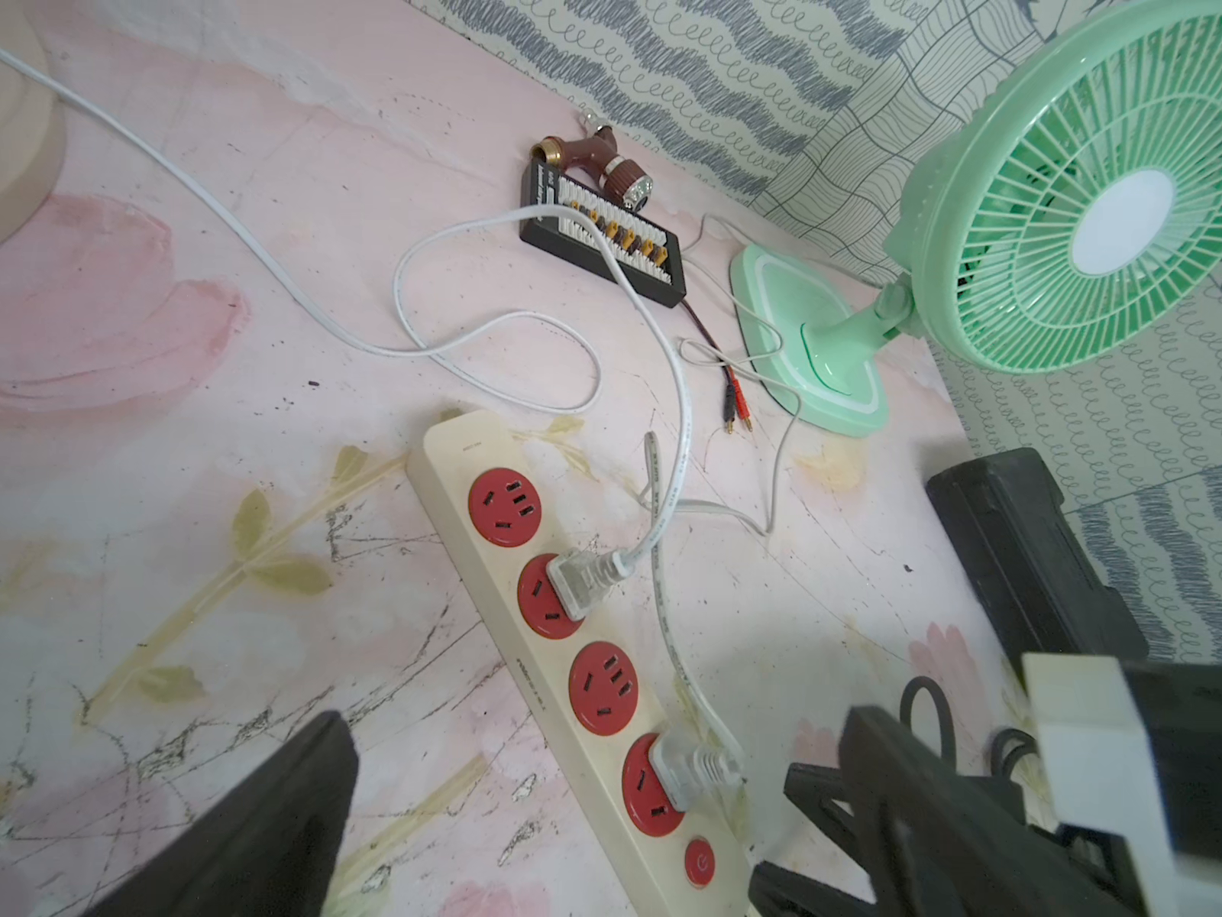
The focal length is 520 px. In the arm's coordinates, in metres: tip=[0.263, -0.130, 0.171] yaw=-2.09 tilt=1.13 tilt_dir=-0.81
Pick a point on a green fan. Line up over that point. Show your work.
Green fan: pixel (1120, 229)
Where the gripper would land: (403, 776)
Error right in the picture ≈ 0.339 m
Error up in the picture ≈ 0.277 m
Picture right, in the arm's axes = (cos(yaw), sin(yaw)) = (cos(-2.09), sin(-2.09)) = (-0.496, -0.868)
Picture up, in the arm's axes = (-sin(yaw), cos(yaw)) = (0.868, -0.496)
Move = error right × picture right + error up × picture up = 0.339 × (-0.496, -0.868) + 0.277 × (0.868, -0.496) = (0.072, -0.432) m
Goal = tip + move = (0.263, -0.130) + (0.072, -0.432) = (0.335, -0.562) m
Length of the move = √(0.072² + (-0.432)²) = 0.438 m
Already lined up (within 0.02 m)? 0.438 ≥ 0.02, so no
